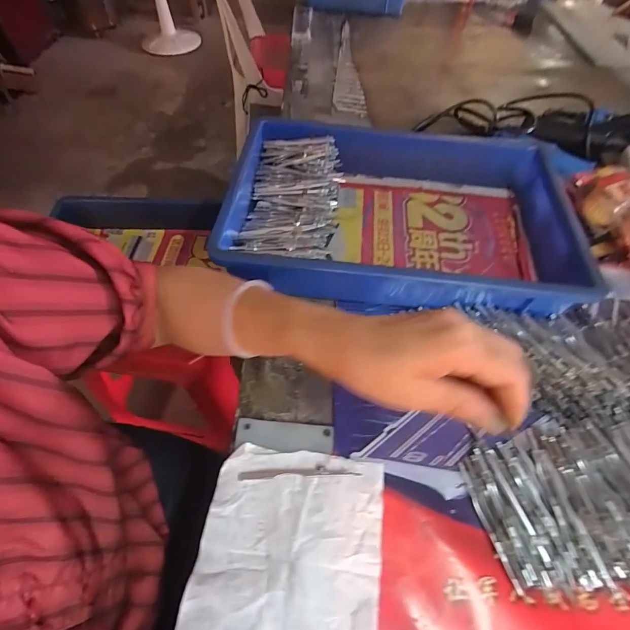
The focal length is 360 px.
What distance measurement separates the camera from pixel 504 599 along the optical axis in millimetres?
298

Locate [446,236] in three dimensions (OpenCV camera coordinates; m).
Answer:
(0.189, -0.113, 0.525)

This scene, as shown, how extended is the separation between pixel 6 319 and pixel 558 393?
47.4 centimetres

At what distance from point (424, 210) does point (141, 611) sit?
1.905 ft

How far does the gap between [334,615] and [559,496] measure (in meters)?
0.219

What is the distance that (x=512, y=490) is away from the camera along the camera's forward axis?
0.328 m

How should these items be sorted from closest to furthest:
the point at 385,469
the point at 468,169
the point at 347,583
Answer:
the point at 347,583 → the point at 385,469 → the point at 468,169

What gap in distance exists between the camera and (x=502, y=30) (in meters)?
1.023

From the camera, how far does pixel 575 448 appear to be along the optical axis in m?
0.346

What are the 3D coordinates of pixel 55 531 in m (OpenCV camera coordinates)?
(-0.167, 0.139, 0.234)

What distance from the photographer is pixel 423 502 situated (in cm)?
33.5

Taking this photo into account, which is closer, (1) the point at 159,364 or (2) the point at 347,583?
(2) the point at 347,583

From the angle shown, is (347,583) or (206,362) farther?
(206,362)

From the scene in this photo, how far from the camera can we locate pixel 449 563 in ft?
1.012

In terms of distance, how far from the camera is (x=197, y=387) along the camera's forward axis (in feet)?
2.042

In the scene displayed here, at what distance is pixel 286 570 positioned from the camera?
29.4 cm

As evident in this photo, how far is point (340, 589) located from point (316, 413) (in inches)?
5.76

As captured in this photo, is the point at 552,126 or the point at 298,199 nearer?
the point at 298,199

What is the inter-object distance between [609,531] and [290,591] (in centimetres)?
26.7

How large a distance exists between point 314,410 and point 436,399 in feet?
0.583

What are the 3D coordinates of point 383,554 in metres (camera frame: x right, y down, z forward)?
(0.058, 0.204, 0.310)

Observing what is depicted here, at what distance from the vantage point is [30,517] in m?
0.220

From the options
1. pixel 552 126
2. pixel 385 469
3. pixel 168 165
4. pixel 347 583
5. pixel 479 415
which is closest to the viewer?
pixel 479 415
